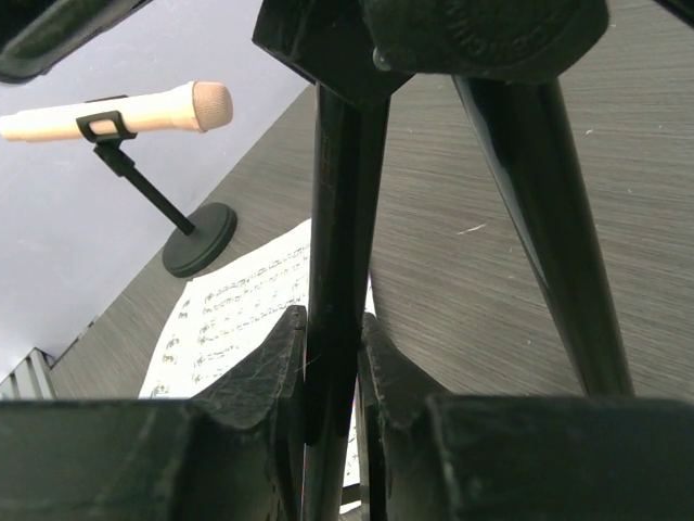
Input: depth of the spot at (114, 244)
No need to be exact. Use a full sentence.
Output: In this image, the depth of the spot at (114, 244) is roughly 682 mm.
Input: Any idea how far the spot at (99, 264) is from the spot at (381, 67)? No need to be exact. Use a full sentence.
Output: The distance from the spot at (99, 264) to the spot at (381, 67) is 702 mm.
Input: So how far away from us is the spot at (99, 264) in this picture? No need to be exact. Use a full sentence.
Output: The spot at (99, 264) sits 676 mm from the camera.
